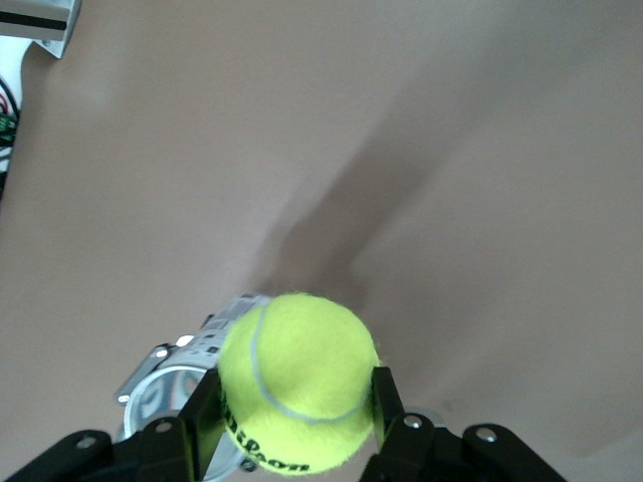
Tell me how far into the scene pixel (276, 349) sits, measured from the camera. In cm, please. 13.7 centimeters
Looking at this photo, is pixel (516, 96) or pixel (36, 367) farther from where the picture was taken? pixel (36, 367)
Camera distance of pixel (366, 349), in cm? 14.9 centimeters
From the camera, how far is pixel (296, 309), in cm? 15.0 centimeters
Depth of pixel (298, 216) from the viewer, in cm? 45.8 centimeters
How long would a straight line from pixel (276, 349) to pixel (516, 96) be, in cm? 34.9 centimeters
